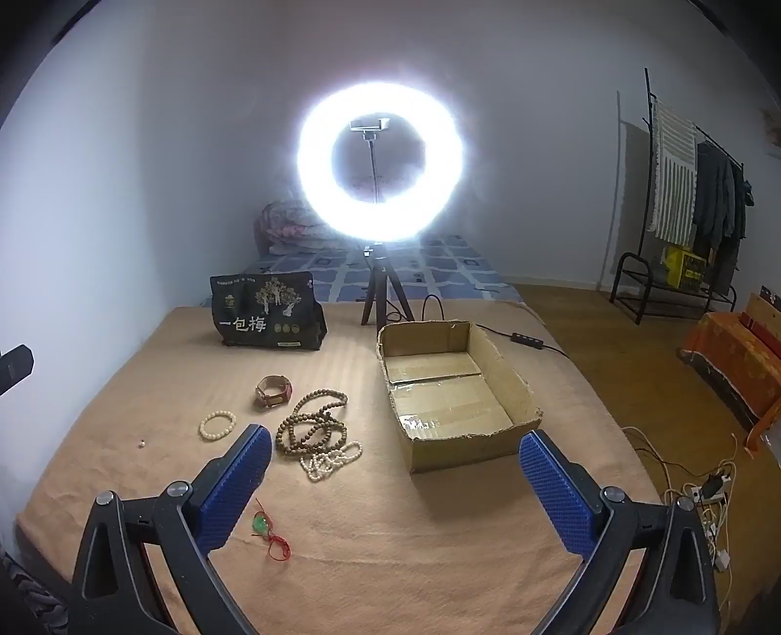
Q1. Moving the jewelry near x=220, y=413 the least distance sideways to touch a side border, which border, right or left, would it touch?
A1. left

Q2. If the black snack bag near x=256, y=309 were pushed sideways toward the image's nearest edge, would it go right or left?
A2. left

